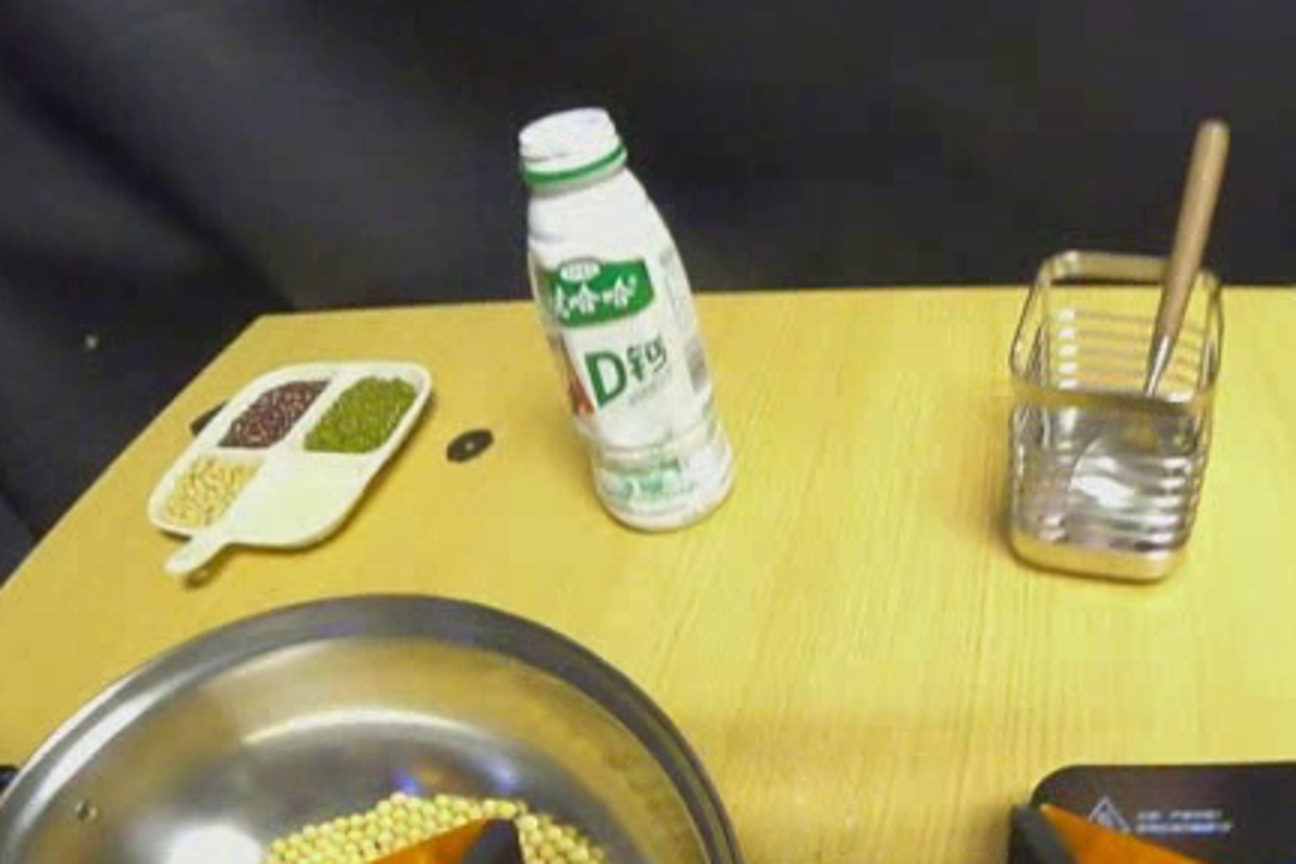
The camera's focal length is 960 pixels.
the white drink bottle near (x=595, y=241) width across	6.0 cm
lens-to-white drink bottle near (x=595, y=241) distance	35.3 cm
